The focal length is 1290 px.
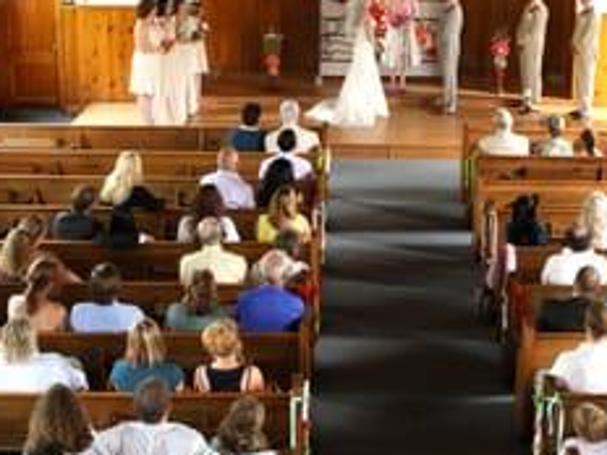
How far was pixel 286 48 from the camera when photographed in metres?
16.8

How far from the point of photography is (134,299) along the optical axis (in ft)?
24.7

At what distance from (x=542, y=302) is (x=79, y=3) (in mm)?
9515

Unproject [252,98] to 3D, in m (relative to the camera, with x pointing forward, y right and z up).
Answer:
(15.46, -0.60, 1.55)

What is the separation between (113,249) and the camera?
8192mm

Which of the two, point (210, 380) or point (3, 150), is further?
point (3, 150)

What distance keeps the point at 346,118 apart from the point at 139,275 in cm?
609

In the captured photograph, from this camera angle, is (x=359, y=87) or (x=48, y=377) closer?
(x=48, y=377)

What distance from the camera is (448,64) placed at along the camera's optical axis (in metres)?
14.6

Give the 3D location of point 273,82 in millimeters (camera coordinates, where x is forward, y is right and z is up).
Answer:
(16226, -374, 1822)

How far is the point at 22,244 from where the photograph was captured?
7.55 m

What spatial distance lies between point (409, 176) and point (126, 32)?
4744 millimetres

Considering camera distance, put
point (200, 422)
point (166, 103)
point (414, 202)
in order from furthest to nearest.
point (166, 103), point (414, 202), point (200, 422)

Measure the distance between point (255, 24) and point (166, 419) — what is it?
1165 cm

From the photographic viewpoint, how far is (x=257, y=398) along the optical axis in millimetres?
5911

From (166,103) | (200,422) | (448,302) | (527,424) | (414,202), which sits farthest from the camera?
(166,103)

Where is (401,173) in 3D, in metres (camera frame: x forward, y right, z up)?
(12.54, 0.96, 0.52)

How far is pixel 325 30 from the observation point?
16.4 metres

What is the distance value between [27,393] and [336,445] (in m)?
1.92

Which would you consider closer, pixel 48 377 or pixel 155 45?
pixel 48 377

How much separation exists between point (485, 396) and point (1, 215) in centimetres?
364

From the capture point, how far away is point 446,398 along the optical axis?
7888 millimetres

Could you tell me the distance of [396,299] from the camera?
938 cm
